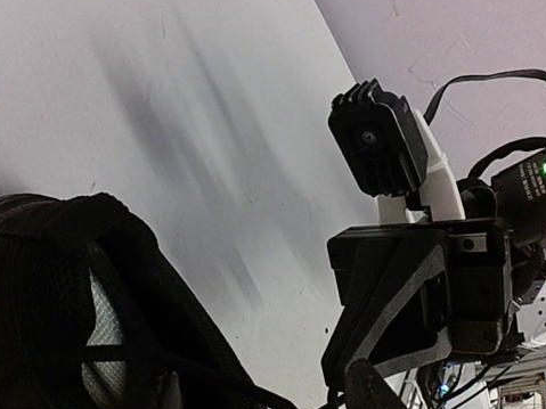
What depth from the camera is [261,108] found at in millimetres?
355

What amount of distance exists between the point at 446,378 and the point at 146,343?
53.6 cm

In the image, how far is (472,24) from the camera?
19.20 inches

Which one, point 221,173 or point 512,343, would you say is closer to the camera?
point 221,173

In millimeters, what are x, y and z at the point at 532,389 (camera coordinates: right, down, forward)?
(2064, 1512, 2396)

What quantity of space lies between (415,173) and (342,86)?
391 mm

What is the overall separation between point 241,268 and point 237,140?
10.6 centimetres

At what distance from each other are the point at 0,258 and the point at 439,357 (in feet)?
0.621

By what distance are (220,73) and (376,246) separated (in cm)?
21.4

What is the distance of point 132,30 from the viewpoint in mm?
251

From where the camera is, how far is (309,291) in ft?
1.112

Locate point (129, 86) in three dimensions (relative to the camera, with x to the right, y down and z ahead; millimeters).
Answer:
(-96, -78, 239)

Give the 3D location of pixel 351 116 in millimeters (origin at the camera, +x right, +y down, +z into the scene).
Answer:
(36, -40, 172)

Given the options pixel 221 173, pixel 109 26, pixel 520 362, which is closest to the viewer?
pixel 109 26

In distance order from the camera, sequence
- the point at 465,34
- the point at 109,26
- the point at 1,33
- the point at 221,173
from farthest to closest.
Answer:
1. the point at 465,34
2. the point at 221,173
3. the point at 109,26
4. the point at 1,33

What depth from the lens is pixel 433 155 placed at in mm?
187

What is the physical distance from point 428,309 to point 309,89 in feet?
1.089

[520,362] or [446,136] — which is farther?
[520,362]

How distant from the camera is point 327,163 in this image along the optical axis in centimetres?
43.1

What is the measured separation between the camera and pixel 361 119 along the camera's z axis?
170 mm

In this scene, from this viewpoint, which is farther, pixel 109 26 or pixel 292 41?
pixel 292 41

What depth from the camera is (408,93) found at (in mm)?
580

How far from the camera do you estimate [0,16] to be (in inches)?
6.66
